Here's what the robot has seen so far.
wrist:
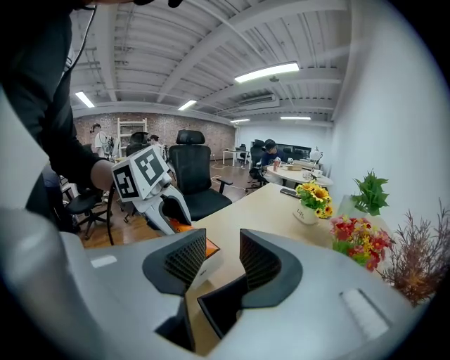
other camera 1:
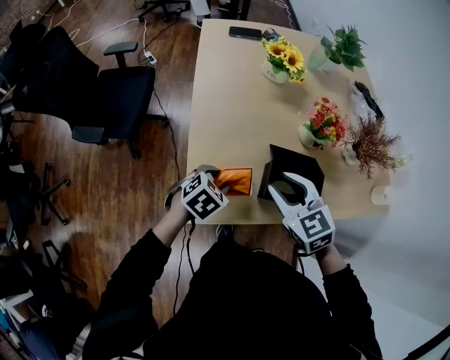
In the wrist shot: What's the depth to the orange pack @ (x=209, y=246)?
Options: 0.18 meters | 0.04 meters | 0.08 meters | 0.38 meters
0.18 meters
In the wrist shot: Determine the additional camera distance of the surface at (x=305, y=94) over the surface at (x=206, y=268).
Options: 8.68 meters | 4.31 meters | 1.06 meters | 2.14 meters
2.14 meters
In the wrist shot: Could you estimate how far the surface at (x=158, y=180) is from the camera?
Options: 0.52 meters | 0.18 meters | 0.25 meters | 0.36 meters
0.18 meters
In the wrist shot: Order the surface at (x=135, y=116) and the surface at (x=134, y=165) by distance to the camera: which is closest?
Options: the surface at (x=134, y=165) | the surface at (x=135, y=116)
the surface at (x=134, y=165)
